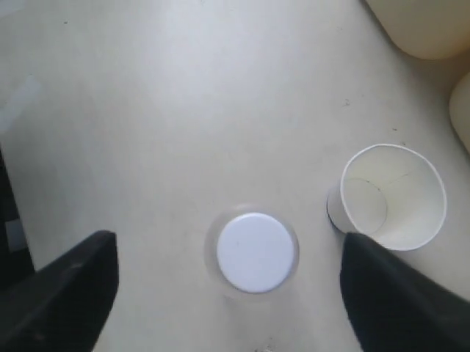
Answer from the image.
Taking error as where the robot ended minus where it should be, in image x increasing rightward: if it should be at the white paper cup at pixel x=393, y=197 but ended at the white cap at pixel x=255, y=251, is the error positive or negative? -> Negative.
If this photo were flipped upside down, would the white paper cup at pixel x=393, y=197 appear below the white cap at pixel x=255, y=251? -> Yes.
In a camera frame with z pointing forward, is the z-offset from the white cap at pixel x=255, y=251 to the white paper cup at pixel x=393, y=197 positive or negative? -> Positive.
Counting the white paper cup at pixel x=393, y=197 and the white cap at pixel x=255, y=251, how many lie further right in the image than the white cap at pixel x=255, y=251: none or one? -> One.
A time-of-flight sensor at the camera times light round trips. Which gives the shorter round trip: the white cap at pixel x=255, y=251 or the white paper cup at pixel x=393, y=197? -> The white cap.
In a top-to-bottom list of what's in the photo, would the white paper cup at pixel x=393, y=197 be placed ahead of the white cap at pixel x=255, y=251? -> Yes.
